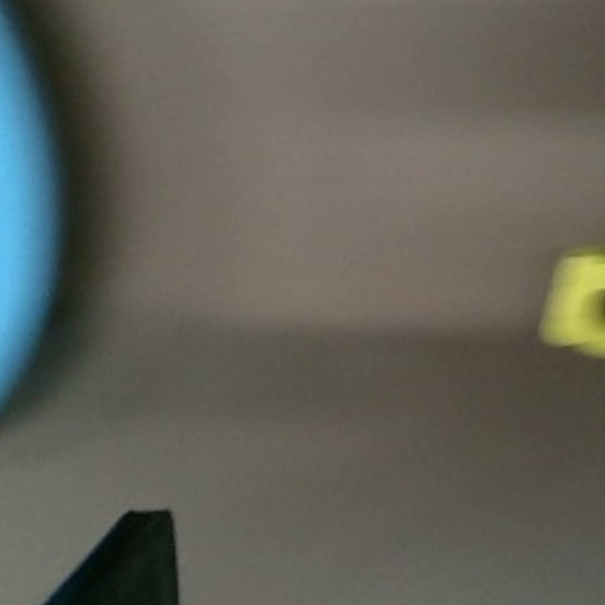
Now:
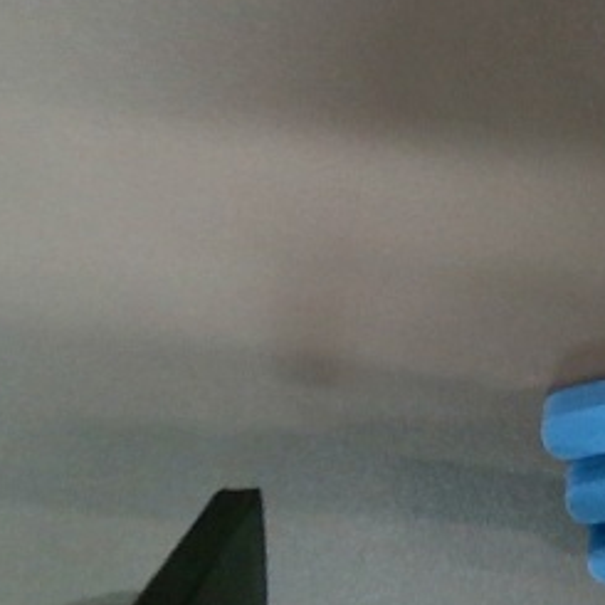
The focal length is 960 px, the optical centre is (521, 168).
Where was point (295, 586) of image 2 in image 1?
out of view
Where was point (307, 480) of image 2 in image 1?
[520, 602]
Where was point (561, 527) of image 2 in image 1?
out of view
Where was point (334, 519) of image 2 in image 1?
out of view
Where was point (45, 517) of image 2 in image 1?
out of view
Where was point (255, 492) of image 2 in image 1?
on the gripper
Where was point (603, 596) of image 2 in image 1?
out of view
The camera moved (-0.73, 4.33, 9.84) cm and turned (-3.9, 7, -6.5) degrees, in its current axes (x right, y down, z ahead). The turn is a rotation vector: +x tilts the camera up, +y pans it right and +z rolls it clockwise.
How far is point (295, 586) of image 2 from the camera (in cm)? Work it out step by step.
In image 1: out of view, so can't triangulate
Depth by eye ≈ 17.5 cm
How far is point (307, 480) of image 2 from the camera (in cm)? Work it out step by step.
In image 1: (520, 602)
Lens distortion: small
Without the rotation = (520, 602) rotated by (3.9, -7, 6.5) degrees = (359, 520)
Shift in x = 359 − 307 = 52 px
Pixels from centre = 359 − 521 = -162 px
Depth = (focal length × move right − pixels from centre × move ahead) ÷ shift = (960 × (-0.73) − (-162) × 9.84) ÷ 52 = (-700.8 − (-1594.08)) ÷ 52 = 893.28 ÷ 52 = 17.2 cm
